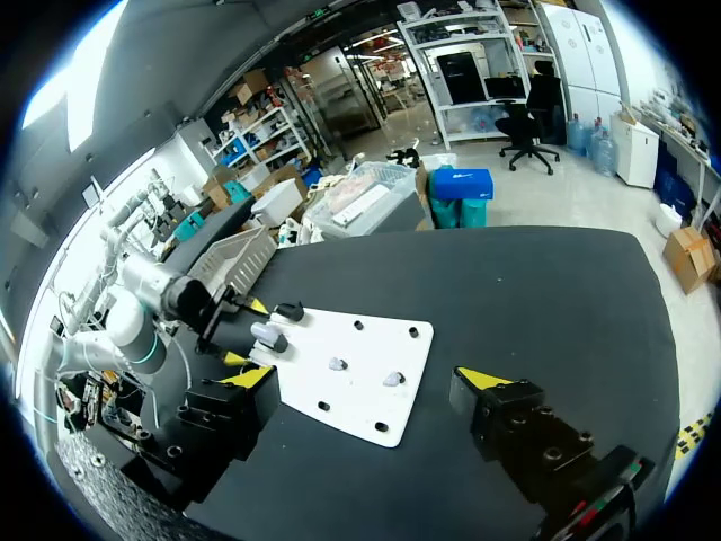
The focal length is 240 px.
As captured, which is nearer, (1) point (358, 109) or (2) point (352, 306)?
(2) point (352, 306)

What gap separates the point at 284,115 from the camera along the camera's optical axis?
2665 millimetres

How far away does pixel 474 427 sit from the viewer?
7.0 cm

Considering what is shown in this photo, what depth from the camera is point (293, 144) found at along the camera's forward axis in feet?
10.25

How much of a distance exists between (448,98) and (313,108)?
1996mm

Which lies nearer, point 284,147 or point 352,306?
point 352,306

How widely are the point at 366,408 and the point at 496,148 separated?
296.9 centimetres

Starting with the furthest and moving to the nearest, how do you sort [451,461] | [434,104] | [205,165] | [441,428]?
1. [205,165]
2. [434,104]
3. [441,428]
4. [451,461]

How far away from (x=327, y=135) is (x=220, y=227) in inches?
116.05

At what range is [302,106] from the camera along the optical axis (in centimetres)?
257.8

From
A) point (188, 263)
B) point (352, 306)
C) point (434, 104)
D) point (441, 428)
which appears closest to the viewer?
point (441, 428)

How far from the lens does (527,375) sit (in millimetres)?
199

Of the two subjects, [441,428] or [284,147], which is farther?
[284,147]

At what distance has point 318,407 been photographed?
0.27 meters

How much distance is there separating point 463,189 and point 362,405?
120.0cm

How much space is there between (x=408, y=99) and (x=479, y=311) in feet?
18.77

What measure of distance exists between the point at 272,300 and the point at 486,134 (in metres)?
2.97

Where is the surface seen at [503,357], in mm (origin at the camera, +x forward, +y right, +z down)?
(227, 155, 85)

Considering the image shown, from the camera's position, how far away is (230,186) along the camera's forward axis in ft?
8.78

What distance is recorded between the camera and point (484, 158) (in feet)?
6.77

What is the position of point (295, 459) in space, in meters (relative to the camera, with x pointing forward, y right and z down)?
(0.234, -0.090, 0.226)

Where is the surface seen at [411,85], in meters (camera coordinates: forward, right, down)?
(3.835, 1.022, -4.386)

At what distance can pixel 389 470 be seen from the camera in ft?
0.64
